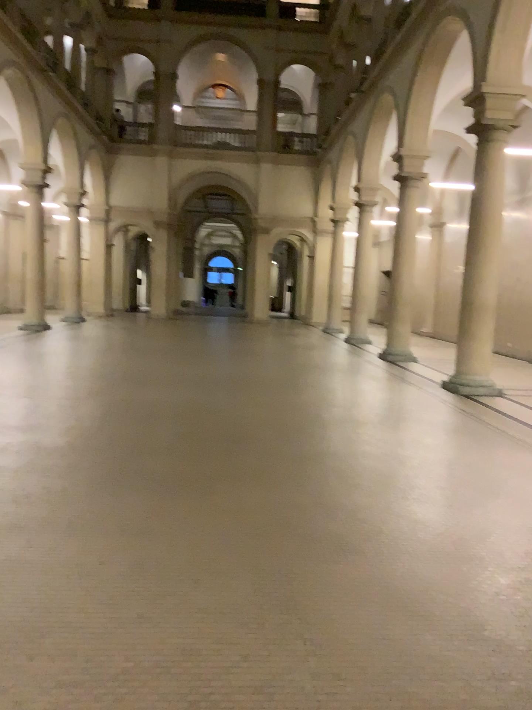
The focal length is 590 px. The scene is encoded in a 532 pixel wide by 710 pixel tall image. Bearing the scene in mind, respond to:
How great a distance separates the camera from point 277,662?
7.82 feet

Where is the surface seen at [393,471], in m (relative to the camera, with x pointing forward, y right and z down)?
(4.88, 1.07, 1.03)

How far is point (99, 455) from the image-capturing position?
4887 millimetres

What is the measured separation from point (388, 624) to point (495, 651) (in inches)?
18.1

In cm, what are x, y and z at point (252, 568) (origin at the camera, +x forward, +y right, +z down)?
(314, -7, 118)

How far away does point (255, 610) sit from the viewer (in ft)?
8.99

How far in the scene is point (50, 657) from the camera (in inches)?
92.6

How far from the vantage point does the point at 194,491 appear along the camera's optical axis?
4.25 m

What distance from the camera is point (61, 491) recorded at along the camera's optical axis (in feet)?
13.5

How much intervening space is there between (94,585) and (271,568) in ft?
2.99

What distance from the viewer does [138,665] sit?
2324 millimetres

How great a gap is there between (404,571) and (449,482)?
1.65m

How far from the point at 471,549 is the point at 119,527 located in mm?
2120

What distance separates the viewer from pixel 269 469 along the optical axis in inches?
190

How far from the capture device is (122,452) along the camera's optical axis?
4.99m

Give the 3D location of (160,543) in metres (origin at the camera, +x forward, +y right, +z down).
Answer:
(3.38, -0.60, 1.12)
